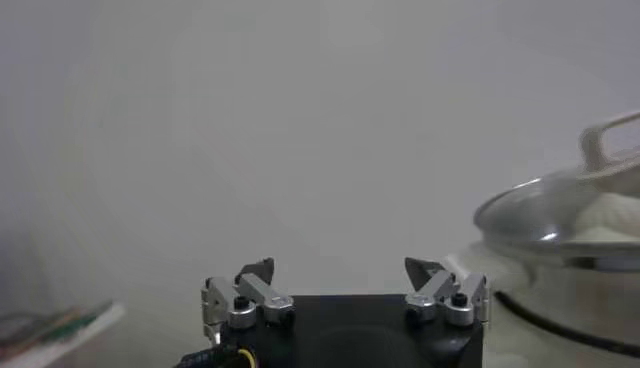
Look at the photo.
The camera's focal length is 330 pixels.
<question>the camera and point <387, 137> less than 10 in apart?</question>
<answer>no</answer>
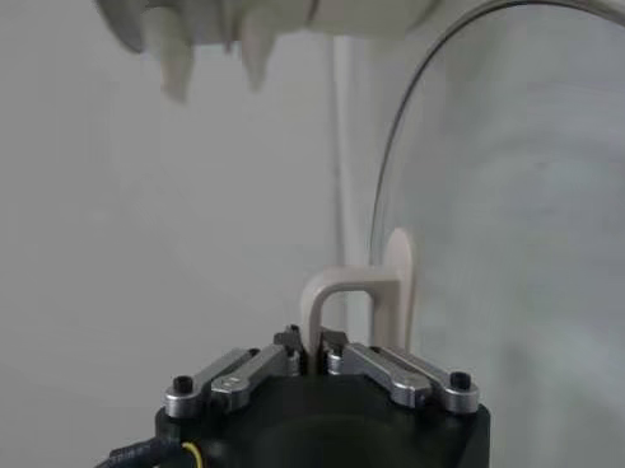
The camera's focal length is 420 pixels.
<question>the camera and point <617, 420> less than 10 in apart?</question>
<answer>yes</answer>
